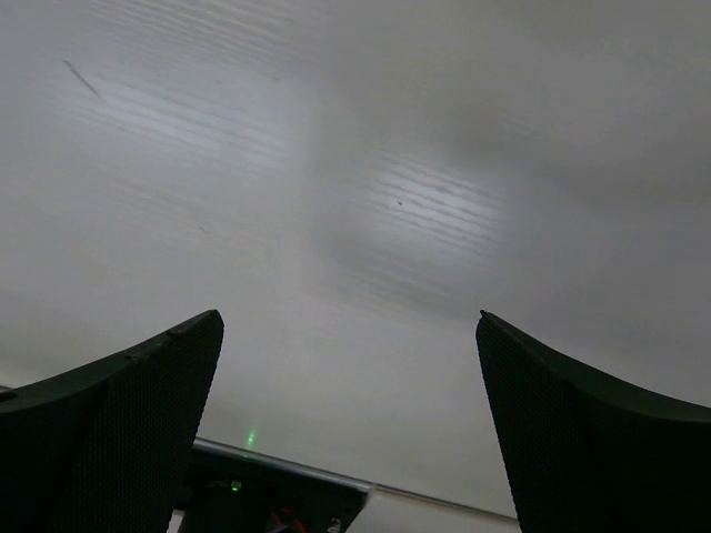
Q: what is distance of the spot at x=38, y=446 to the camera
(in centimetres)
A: About 6.7 centimetres
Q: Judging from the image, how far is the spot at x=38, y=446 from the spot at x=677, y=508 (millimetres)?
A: About 93 millimetres
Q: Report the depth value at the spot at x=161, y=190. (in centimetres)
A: About 20.5 centimetres
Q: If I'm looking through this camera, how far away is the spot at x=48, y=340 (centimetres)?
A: About 28.1 centimetres
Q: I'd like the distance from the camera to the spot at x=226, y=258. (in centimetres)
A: About 22.6 centimetres
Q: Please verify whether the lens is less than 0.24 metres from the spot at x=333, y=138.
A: Yes
